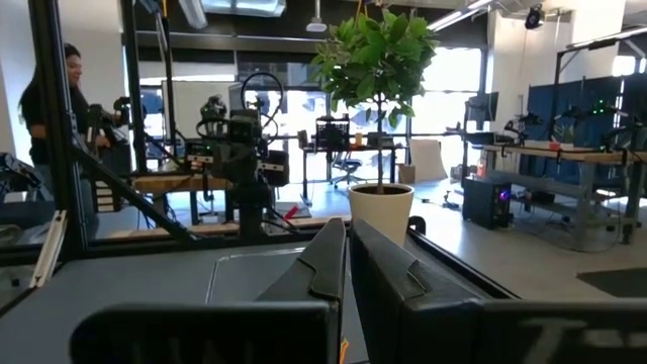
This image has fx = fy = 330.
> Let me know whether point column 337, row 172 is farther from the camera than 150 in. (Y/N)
Y
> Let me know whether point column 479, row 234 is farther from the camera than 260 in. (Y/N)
N
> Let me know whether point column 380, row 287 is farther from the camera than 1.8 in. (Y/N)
Y
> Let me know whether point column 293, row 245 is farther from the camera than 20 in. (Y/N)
Y
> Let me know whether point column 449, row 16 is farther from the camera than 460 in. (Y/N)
N
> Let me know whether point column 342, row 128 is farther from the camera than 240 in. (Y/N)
N
